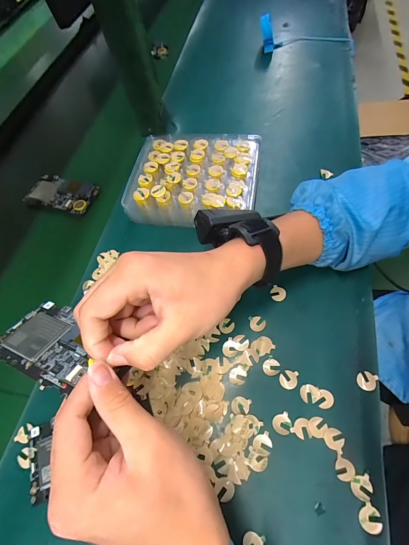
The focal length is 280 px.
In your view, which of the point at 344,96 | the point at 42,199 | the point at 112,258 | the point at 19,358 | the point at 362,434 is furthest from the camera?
the point at 344,96

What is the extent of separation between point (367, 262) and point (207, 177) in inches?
8.70

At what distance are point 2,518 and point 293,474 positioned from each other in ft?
0.876

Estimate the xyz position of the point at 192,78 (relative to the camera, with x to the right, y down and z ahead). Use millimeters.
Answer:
(-23, -384, 547)

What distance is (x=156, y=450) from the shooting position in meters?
0.171

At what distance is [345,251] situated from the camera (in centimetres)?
28.8

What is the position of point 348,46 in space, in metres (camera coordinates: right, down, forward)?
(0.291, -0.456, 0.558)

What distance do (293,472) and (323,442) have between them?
1.51 inches

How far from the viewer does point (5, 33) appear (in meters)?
0.746

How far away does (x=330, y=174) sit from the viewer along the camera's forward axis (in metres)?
0.401

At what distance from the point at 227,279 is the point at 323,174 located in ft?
0.944

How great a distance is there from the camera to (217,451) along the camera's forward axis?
0.852 feet

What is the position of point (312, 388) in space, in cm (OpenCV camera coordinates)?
(10.8, 11.6, 27.7)

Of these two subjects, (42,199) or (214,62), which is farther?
(214,62)

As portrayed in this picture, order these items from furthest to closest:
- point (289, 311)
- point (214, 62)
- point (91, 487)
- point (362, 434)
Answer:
point (214, 62), point (289, 311), point (362, 434), point (91, 487)

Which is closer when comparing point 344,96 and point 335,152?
point 335,152

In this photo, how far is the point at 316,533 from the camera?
22.9 centimetres

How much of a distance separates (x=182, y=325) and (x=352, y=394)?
192mm

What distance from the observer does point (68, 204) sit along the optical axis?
0.438 m

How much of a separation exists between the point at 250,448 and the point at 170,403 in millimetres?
86

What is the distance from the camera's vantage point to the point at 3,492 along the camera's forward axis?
0.260 meters

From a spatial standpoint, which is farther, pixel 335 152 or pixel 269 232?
pixel 335 152

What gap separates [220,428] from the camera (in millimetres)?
271
